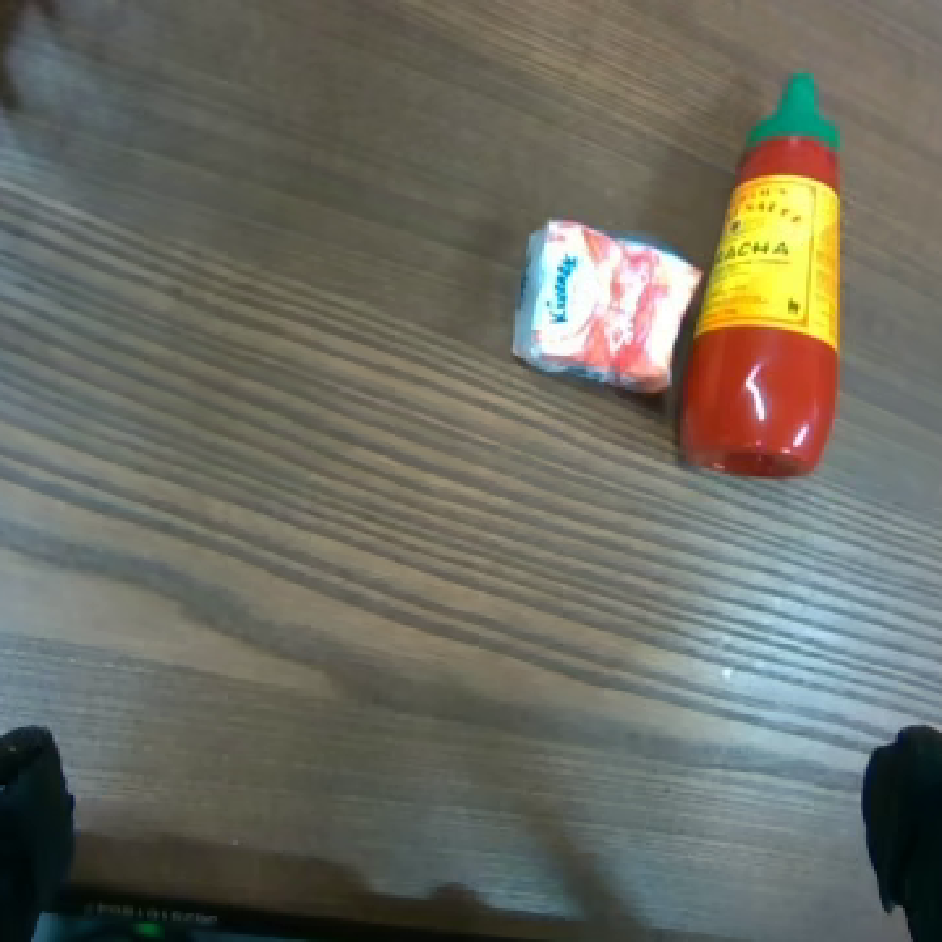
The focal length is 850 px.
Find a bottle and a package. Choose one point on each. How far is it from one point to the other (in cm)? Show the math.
Bottle: pixel (760, 388), depth ≈ 33.4 cm
Package: pixel (610, 286), depth ≈ 33.5 cm
Offset in the image plane ≈ 7.1 cm
Depth offset = 33.5 − 33.4 = 0.1 cm
Total distance = √(offset in the image plane² + depth offset²) = √(7.1² + 0.1²) = 7.1 cm
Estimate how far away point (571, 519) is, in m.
0.363
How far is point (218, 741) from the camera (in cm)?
31.8
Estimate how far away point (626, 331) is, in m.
0.338
